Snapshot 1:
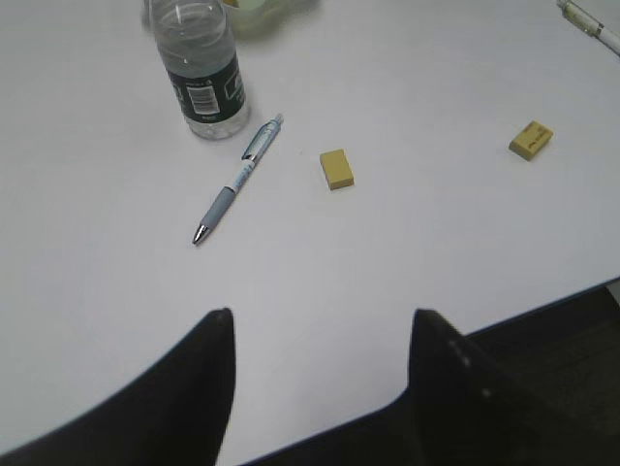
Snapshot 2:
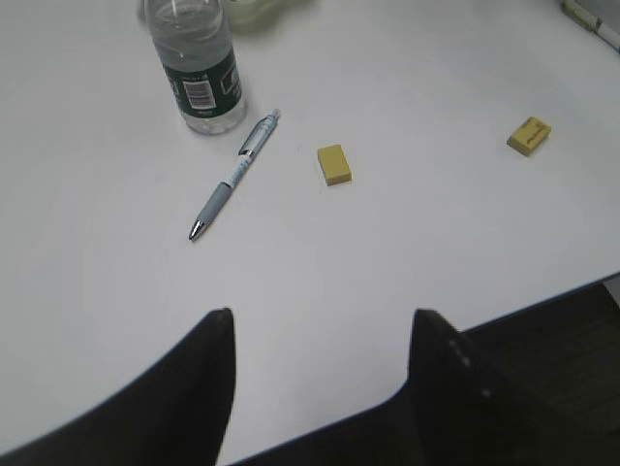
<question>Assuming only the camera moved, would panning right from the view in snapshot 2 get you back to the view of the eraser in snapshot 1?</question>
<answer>No.</answer>
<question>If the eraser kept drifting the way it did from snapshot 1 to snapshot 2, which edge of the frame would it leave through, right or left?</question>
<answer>Left.</answer>
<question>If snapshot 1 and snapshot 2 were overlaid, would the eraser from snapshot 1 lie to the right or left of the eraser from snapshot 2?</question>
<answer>Right.</answer>
